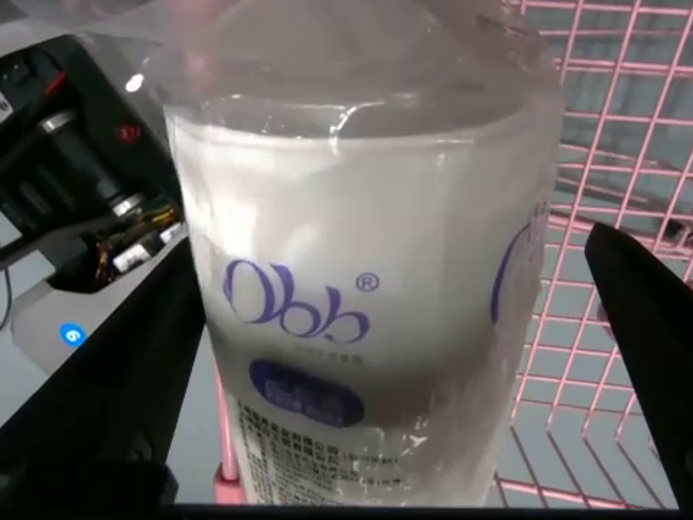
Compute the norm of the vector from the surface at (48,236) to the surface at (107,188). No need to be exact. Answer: The surface at (107,188) lies at a distance from the surface at (48,236) of about 11 centimetres.
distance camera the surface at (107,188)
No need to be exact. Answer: The depth of the surface at (107,188) is 72 centimetres.
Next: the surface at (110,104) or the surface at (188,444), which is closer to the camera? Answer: Measured from the camera, the closer of the surface at (110,104) and the surface at (188,444) is the surface at (110,104).
